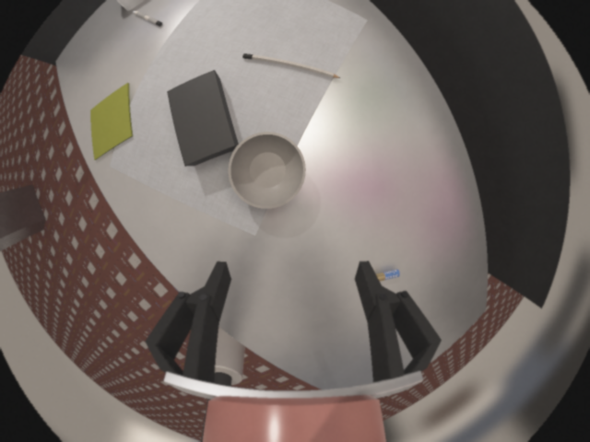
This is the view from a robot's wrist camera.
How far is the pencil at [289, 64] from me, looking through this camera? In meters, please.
0.210

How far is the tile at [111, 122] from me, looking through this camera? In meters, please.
0.192

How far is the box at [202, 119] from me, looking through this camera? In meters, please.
0.195

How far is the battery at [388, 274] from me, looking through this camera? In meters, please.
0.302

